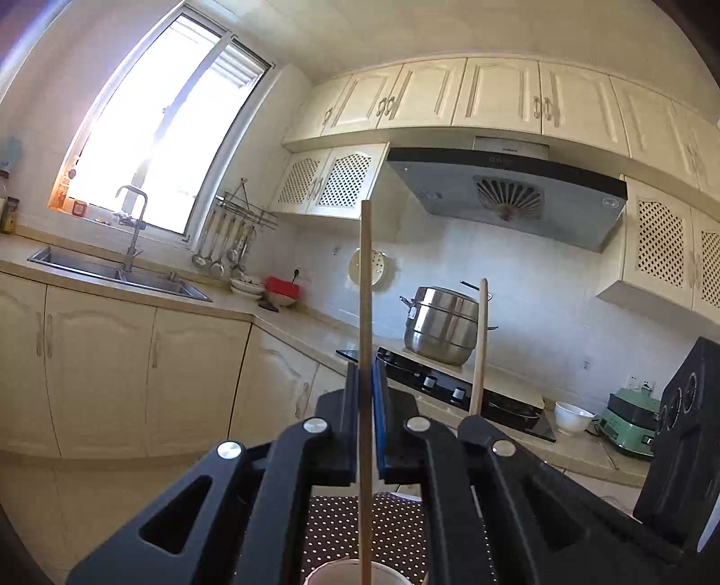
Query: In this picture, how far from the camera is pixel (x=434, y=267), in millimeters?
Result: approx. 1319 millimeters
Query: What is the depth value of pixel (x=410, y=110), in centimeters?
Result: approx. 103.2 centimeters
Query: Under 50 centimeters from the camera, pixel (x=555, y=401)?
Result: no
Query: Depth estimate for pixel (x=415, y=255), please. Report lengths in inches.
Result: approx. 54.5 inches
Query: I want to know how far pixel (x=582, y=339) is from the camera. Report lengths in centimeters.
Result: approx. 89.7 centimeters
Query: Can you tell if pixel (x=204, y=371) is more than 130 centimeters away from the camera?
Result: no
